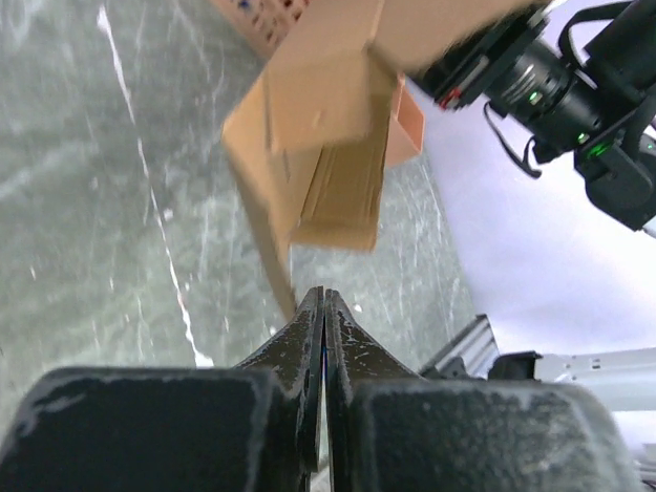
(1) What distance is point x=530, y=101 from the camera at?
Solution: 12.9 in
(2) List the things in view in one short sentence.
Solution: In view are a tan open box, an orange container, a perforated orange-brown object, black robotic equipment with cables, a dark gripper, a grey-green surface with a white line, and a pale wall or panel.
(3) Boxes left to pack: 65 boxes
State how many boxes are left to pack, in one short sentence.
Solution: There are 65 boxes left to pack.
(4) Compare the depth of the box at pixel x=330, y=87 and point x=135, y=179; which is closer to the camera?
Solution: the box at pixel x=330, y=87
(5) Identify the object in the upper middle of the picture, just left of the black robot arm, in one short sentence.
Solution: It is an open cardboard box with its flaps spread out.
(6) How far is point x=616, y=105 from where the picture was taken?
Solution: 12.9 in
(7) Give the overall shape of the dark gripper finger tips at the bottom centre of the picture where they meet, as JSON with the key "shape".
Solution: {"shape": "tapered, narrowing to a point"}
